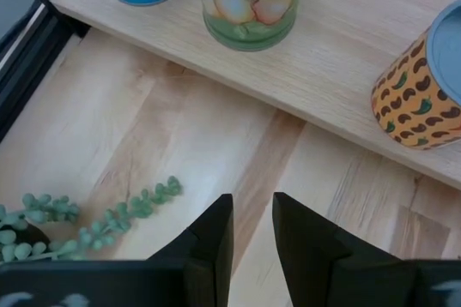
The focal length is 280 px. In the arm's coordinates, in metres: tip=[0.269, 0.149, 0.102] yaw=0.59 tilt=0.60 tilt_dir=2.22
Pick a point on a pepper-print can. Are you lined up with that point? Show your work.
Pepper-print can: at (434, 94)
Going straight down, the gripper lands at: (246, 216)
Offset right in the picture ≈ 0.088 m
Offset up in the picture ≈ 0.052 m
Picture right, in the arm's axes = (cos(yaw), sin(yaw)) = (cos(0.59), sin(0.59)) = (0.831, 0.556)
Picture up, in the arm's axes = (-sin(yaw), cos(yaw)) = (-0.556, 0.831)
Move = offset right · picture right + offset up · picture up = 0.088 · (0.831, 0.556) + 0.052 · (-0.556, 0.831) = (0.044, 0.092) m
New position = tip + move = (0.269, 0.149) + (0.044, 0.092) = (0.313, 0.241) m
Distance to move = √(0.044² + 0.092²) = 0.102 m
Lined up (within 0.02 m)? 0.102 ≥ 0.02, so no
